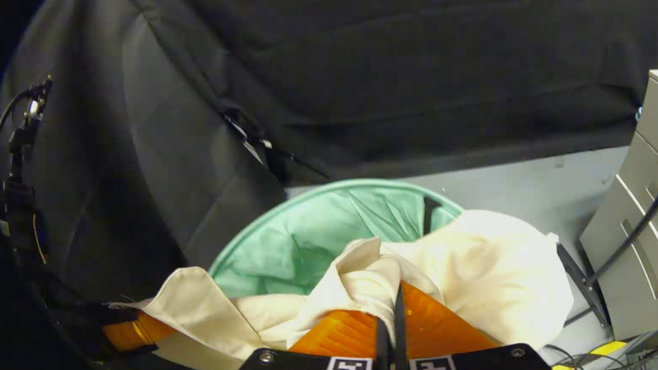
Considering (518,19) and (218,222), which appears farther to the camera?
(218,222)

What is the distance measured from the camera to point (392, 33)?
0.63 metres

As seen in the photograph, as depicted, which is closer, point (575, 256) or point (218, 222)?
point (575, 256)

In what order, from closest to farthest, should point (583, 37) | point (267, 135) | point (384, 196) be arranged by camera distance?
point (384, 196)
point (583, 37)
point (267, 135)

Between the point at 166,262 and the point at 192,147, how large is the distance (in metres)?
0.40

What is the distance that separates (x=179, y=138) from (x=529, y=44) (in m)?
1.11

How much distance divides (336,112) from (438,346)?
871 mm

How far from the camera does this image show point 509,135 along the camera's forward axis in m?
0.76

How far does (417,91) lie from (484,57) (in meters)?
0.24

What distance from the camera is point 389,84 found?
753 mm

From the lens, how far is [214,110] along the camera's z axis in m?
0.86

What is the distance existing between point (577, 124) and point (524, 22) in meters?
0.49

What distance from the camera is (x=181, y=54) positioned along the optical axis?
721 mm

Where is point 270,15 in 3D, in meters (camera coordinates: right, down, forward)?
(-0.208, -0.558, 0.651)

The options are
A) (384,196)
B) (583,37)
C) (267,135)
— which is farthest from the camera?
(267,135)

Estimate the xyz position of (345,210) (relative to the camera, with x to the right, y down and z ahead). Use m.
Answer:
(0.022, 0.042, 0.389)

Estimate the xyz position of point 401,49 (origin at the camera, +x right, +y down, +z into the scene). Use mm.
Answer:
(191, -437, 659)

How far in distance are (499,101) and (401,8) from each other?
452mm

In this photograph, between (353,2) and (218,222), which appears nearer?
(353,2)

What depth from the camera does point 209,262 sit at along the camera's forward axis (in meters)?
0.76

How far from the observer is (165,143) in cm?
71.0

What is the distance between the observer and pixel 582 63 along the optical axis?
0.49 m

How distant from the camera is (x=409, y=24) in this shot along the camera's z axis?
0.60 metres
